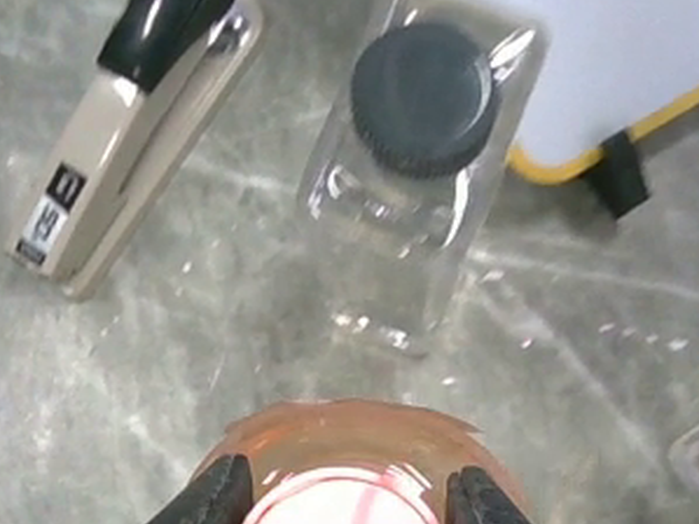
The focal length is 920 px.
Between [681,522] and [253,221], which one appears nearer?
[681,522]

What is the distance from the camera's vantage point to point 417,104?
21.9cm

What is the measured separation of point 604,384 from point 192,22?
21.9cm

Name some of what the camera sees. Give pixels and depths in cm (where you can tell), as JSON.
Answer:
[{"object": "clear black-capped bottle", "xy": [419, 148]}, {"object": "black-and-silver gadget", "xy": [143, 104], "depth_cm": 36.6}]

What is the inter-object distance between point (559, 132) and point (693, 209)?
0.254 ft

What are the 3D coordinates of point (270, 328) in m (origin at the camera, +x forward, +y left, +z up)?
(0.391, 0.033, -0.029)

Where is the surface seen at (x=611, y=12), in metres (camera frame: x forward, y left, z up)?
(0.358, -0.100, 0.094)

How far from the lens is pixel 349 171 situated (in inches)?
9.18

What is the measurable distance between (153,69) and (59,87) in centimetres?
7.8

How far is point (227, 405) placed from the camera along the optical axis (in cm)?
38.4

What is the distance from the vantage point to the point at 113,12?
42.7 cm

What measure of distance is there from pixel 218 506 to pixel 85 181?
10.54 inches

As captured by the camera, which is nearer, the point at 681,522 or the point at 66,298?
the point at 681,522

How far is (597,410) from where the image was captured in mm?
377

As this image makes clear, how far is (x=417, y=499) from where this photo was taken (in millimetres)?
122

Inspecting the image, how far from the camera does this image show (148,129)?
380 mm

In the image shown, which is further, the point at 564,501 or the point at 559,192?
the point at 559,192

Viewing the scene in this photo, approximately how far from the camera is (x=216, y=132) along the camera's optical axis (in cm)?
41.2
